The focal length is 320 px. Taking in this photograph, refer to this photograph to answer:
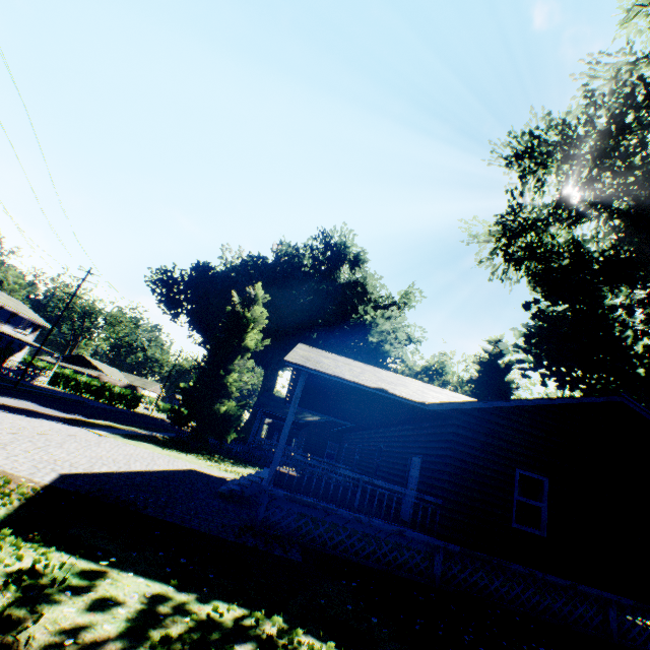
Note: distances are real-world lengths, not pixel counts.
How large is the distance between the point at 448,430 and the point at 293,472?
989cm

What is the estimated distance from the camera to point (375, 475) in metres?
16.9

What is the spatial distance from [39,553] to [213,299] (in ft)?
146

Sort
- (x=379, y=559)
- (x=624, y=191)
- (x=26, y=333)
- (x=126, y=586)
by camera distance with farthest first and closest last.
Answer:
(x=26, y=333)
(x=624, y=191)
(x=379, y=559)
(x=126, y=586)

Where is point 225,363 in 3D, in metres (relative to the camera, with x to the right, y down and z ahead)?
(-7.46, 2.87, 24.47)

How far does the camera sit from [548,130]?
20.1m

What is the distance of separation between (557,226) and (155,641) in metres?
21.6

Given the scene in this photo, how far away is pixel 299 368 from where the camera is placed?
9.61 metres

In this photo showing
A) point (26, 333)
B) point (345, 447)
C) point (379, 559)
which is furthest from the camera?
point (26, 333)

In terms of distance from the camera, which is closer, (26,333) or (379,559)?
(379,559)

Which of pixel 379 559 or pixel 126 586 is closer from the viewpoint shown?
pixel 126 586

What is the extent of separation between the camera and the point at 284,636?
4328 millimetres

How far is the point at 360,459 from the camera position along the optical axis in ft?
66.6

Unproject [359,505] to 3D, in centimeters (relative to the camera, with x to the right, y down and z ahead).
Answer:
(126, 665, 1199)

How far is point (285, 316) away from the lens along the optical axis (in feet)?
149

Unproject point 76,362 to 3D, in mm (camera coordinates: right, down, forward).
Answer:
(-49807, 7435, 65188)

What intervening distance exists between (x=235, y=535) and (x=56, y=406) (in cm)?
2324

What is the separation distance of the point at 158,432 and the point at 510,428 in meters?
27.0

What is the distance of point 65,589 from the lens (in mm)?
3900

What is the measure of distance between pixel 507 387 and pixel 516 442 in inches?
1519

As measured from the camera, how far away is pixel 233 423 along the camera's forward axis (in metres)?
25.0

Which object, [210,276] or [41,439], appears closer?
[41,439]

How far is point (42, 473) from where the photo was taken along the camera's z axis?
25.5 feet
